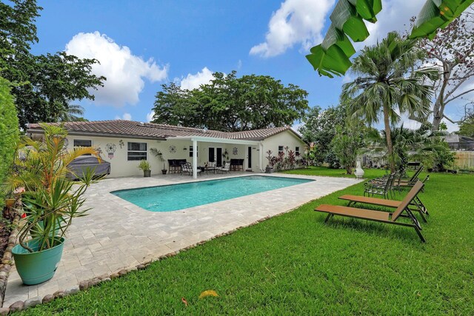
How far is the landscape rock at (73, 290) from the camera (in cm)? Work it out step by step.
Opposite edges: (66, 294), (79, 287)
True size: about 19.6 cm
Apparent size = sqrt((79 - 66)^2 + (294 - 287)^2) = 15 px
Focal length: about 210 px
Distance from the camera = focal length * true size / apparent size = 210 * 19.6 / 15 = 274.4 cm
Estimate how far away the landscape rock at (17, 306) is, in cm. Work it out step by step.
Opposite edges: (9, 308), (24, 303)
True size: about 18.4 cm
Apparent size = sqrt((24 - 9)^2 + (308 - 303)^2) = 16 px
Distance from the camera = focal length * true size / apparent size = 210 * 18.4 / 16 = 241.5 cm
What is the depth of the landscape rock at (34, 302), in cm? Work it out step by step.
Opposite edges: (23, 305), (42, 299)
True size: about 23.7 cm
Apparent size = sqrt((42 - 23)^2 + (305 - 299)^2) = 20 px
Distance from the camera = focal length * true size / apparent size = 210 * 23.7 / 20 = 248.8 cm
